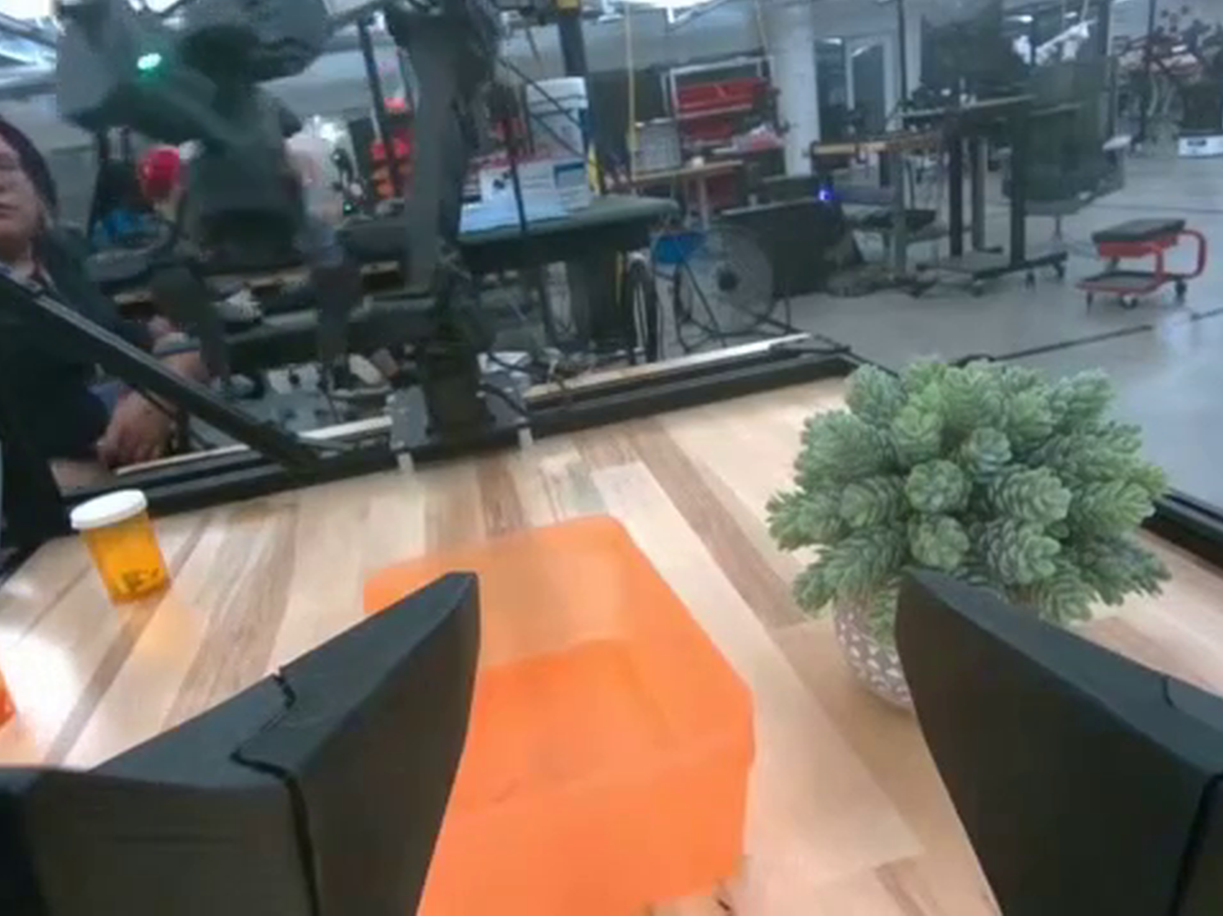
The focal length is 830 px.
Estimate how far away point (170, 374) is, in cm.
68.7
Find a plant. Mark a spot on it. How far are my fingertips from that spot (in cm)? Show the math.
Where the fingertips would meet: at (691, 602), depth ≈ 10.9 cm
Plant: at (976, 479), depth ≈ 30.4 cm
Ahead = object depth - fingertip depth = 30.4 - 10.9 = 19.5 cm
Right of the fingertips ≈ 12.4 cm
Down from the fingertips ≈ -1.2 cm
Distance = √(ahead² + right² + down²) = √(19.5² + 12.4² + (-1.2)²) = 23.1 cm
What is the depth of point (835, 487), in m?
0.33
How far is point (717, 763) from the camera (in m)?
0.27
